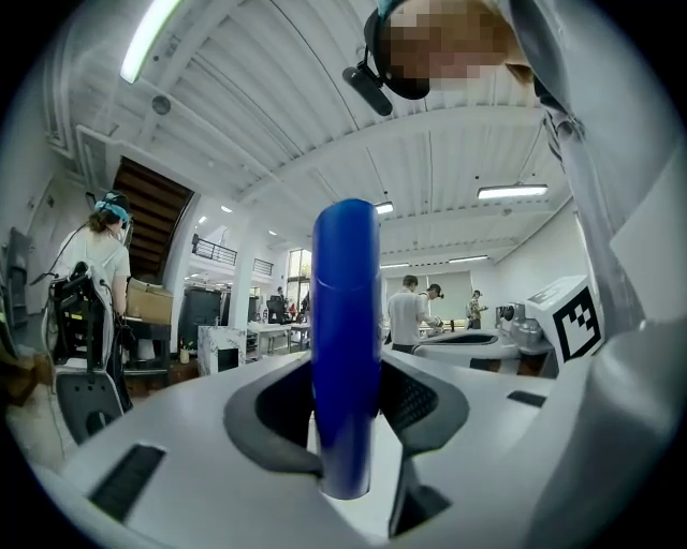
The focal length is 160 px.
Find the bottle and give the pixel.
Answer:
[346, 355]

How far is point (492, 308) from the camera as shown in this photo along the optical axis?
149.11 inches

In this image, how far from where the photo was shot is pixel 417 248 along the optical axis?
169.81 inches

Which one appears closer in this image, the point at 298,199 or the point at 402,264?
the point at 298,199

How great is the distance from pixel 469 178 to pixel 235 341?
12.238 feet

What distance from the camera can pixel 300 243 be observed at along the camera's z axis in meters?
3.61

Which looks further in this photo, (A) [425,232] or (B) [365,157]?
(A) [425,232]

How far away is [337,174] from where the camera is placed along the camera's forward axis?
1979mm

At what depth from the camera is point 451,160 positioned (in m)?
1.55

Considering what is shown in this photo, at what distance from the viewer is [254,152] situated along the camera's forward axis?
1552mm

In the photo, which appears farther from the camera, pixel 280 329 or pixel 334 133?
pixel 280 329

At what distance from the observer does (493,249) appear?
3.41 m

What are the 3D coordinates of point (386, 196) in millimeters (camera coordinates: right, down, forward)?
(695, -1196, 2403)

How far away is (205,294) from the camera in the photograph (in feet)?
6.25

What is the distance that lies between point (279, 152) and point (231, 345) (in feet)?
7.66

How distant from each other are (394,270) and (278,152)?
434.8 centimetres

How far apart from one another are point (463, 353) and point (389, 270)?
509.0cm

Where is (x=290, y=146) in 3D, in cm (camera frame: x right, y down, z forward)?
(-60.6, -143.5, 153.1)
